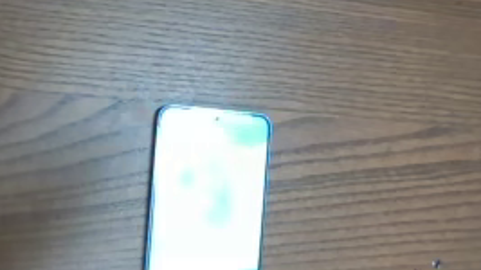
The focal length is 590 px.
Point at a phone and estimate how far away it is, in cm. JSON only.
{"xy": [211, 141], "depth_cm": 37.4}
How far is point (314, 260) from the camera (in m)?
0.396
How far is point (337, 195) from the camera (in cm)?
40.2
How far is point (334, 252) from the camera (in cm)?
40.0
